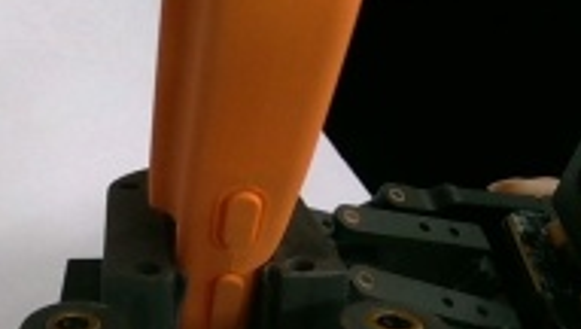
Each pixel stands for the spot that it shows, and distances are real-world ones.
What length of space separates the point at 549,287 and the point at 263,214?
13.7 centimetres

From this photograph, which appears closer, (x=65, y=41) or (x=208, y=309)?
(x=208, y=309)

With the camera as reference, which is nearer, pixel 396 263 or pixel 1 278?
pixel 396 263

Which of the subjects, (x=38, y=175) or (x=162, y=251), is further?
(x=38, y=175)

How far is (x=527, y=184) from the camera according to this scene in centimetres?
23.6

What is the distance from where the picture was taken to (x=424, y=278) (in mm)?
207

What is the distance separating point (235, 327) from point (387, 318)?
0.021 metres

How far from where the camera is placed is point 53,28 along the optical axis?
0.370 metres

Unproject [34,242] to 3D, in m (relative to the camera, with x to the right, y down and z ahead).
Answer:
(-0.112, 0.033, 0.274)

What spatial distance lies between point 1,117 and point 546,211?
0.759 ft

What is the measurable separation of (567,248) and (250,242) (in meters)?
0.147

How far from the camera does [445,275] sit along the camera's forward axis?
0.208 m

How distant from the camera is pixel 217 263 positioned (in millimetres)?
85

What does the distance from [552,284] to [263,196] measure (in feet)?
0.458

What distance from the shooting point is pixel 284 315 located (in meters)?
0.083

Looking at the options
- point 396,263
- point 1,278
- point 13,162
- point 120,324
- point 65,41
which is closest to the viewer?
point 120,324

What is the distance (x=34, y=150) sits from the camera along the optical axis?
1.000ft

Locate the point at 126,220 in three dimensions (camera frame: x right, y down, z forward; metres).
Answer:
(-0.024, 0.008, 0.093)

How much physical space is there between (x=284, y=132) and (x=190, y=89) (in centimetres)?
1.2

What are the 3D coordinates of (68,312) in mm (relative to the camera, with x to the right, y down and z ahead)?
(-26, 17, 74)

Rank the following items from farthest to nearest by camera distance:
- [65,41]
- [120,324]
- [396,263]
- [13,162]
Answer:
[65,41] > [13,162] > [396,263] > [120,324]

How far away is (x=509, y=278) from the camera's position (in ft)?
0.670

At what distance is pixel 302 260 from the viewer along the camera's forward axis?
0.087 meters
